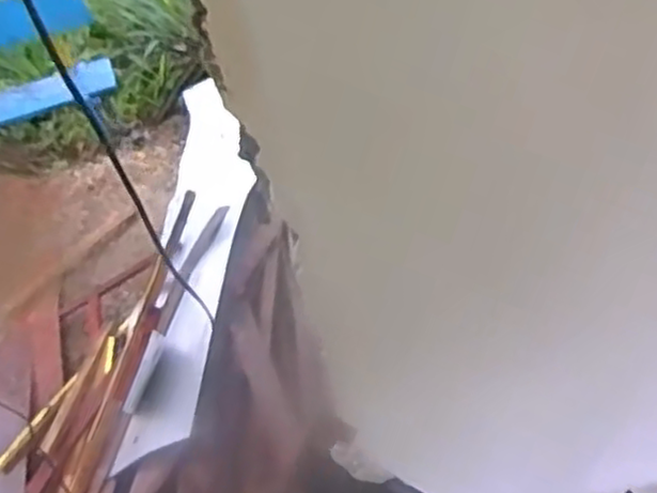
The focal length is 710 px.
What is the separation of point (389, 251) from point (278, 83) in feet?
1.202

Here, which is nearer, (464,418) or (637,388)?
(637,388)

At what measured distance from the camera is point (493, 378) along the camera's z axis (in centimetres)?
138.5

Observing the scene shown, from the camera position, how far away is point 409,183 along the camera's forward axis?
1320mm

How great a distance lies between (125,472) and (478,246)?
6.257 ft

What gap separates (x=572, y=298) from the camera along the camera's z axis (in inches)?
50.89

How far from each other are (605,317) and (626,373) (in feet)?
0.367

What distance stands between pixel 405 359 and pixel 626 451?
47.6 cm

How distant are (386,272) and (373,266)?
2.8 cm

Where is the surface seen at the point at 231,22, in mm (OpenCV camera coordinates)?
(-60, -144, 495)

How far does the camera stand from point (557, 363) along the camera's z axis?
1309 millimetres

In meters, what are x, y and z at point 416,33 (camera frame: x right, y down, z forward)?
(0.151, -0.345, 1.198)

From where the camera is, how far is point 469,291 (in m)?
1.341

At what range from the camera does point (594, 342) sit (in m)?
1.260

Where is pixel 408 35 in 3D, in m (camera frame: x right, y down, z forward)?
(0.143, -0.352, 1.236)

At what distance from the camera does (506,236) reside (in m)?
1.317

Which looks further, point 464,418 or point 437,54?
point 464,418

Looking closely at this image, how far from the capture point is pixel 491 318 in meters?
1.341

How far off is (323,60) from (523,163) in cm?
40.5

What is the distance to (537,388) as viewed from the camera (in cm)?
134.1
